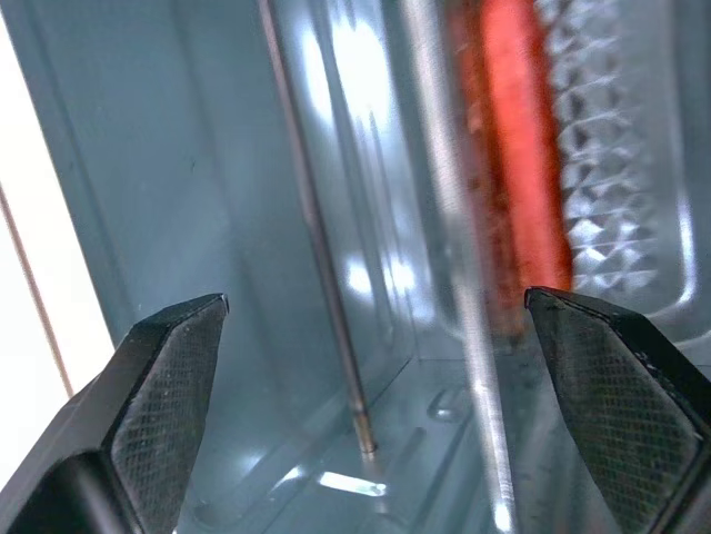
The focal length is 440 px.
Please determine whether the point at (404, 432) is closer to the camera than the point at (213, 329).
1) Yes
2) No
2
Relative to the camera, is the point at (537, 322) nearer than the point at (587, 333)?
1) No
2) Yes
1
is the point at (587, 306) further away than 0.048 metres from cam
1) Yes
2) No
1
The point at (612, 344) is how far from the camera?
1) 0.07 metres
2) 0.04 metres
1
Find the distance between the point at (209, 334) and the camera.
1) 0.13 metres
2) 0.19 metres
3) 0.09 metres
3
